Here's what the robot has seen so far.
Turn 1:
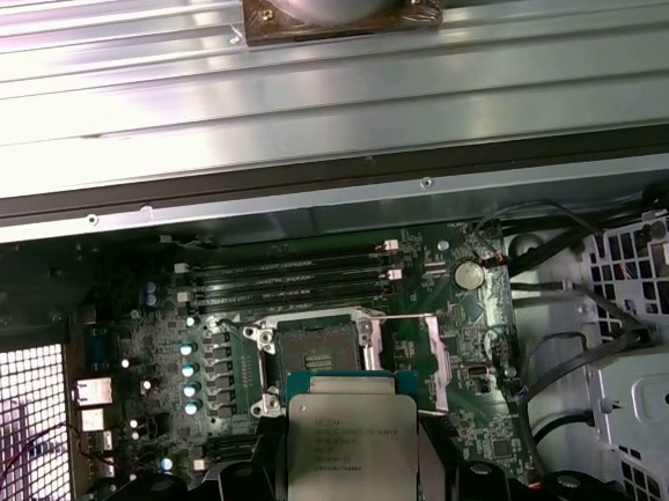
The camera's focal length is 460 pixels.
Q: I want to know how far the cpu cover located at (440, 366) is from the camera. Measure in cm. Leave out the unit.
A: 32.2
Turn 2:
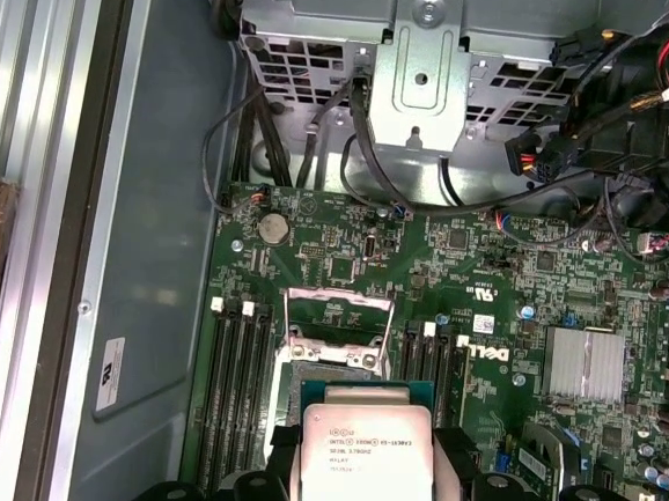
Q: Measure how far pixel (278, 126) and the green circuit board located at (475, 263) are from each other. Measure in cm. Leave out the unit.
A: 16.9
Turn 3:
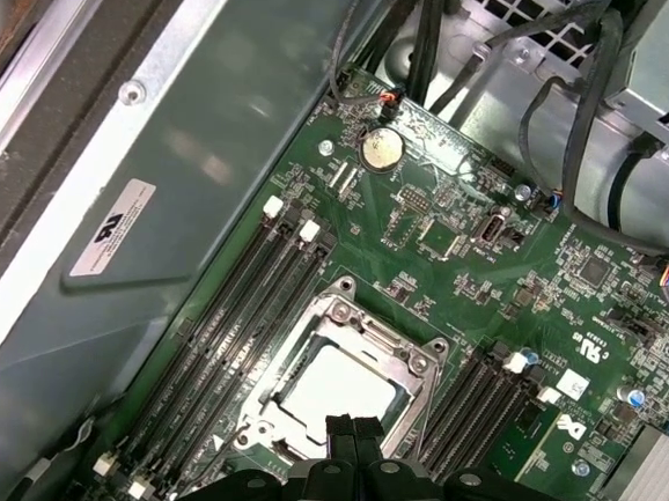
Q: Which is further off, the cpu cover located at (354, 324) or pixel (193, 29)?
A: cpu cover located at (354, 324)
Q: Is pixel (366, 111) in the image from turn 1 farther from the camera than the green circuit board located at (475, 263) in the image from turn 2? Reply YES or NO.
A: YES
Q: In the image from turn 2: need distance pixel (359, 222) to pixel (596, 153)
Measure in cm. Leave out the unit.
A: 14.2
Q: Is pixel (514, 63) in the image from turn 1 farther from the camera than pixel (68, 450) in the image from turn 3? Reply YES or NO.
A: YES
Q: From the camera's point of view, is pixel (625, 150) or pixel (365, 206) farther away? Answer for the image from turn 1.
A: pixel (365, 206)
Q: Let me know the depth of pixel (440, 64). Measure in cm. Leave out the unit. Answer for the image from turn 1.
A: 37.3
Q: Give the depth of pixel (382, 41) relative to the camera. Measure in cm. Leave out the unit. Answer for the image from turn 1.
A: 37.6
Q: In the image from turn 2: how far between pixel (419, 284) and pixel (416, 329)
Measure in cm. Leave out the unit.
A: 3.0
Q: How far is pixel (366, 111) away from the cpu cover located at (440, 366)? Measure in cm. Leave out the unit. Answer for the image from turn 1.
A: 20.5
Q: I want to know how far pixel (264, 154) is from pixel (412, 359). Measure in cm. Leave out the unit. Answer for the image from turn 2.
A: 17.6
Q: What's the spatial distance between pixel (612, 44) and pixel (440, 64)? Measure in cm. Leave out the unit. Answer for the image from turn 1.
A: 14.0
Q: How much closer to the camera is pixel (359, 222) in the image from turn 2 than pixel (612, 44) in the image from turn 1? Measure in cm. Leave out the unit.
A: 6.4
